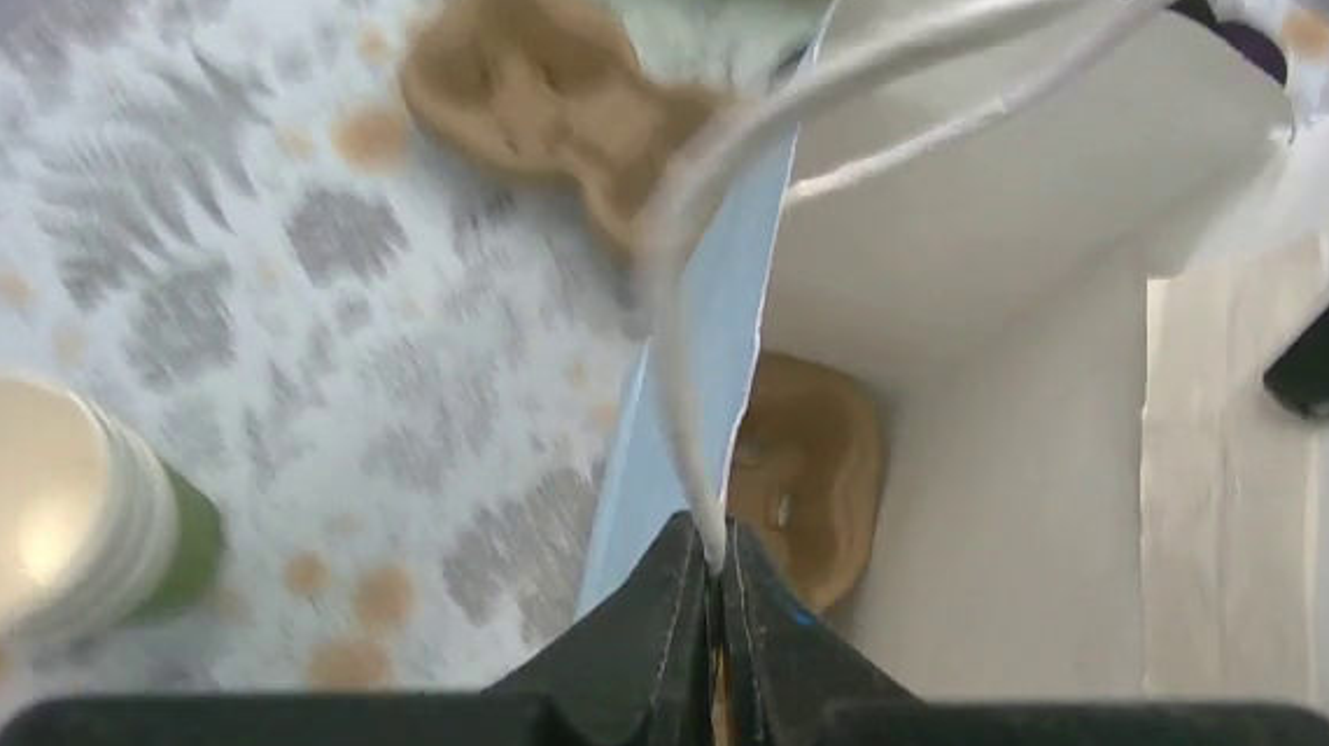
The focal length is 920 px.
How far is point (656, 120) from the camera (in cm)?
46.8
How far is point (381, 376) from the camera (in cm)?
47.0
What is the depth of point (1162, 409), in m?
0.211
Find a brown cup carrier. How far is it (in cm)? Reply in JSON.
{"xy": [525, 80], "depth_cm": 50.1}
